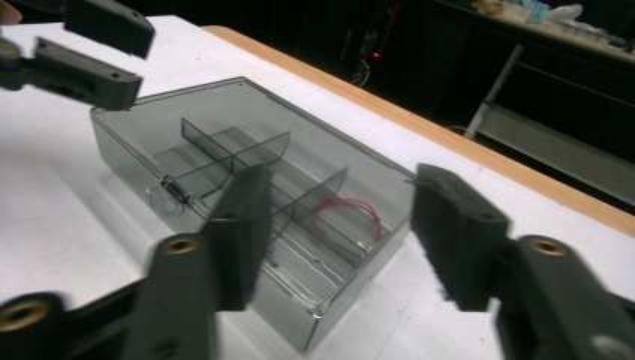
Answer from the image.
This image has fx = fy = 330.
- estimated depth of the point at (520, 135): 146 centimeters
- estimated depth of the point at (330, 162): 25 centimeters
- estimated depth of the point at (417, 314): 19 centimeters
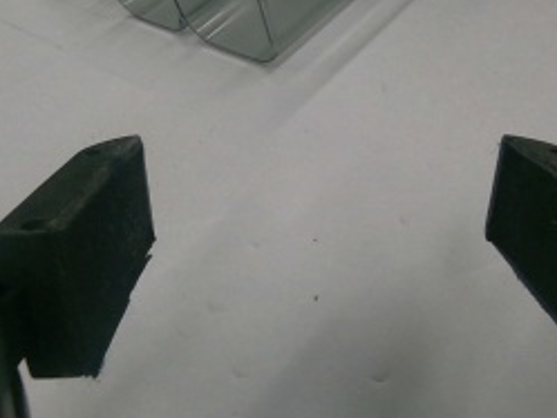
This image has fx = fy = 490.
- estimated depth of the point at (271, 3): 18 centimeters
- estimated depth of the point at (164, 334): 14 centimeters
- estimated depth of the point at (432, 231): 14 centimeters
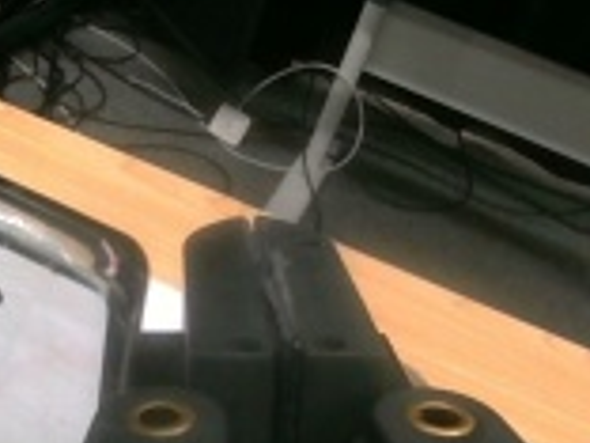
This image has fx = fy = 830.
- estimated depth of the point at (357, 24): 154 centimeters
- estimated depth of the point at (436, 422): 8 centimeters
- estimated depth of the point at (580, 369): 38 centimeters
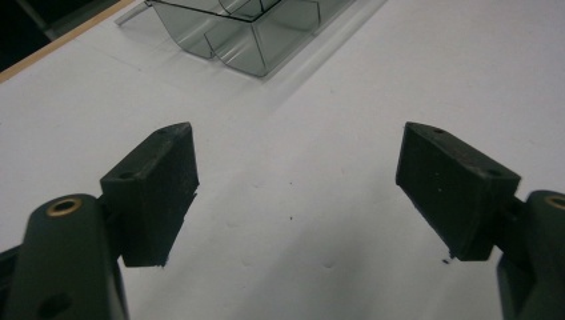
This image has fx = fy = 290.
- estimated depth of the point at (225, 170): 16 centimeters
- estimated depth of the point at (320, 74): 20 centimeters
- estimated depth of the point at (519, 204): 7 centimeters
